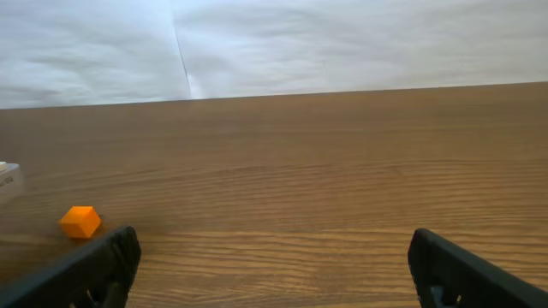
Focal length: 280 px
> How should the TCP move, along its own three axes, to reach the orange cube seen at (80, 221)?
Left: 0.226 meters, down: 0.145 meters, forward: 0.171 meters
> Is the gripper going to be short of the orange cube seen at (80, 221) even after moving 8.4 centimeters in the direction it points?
Yes
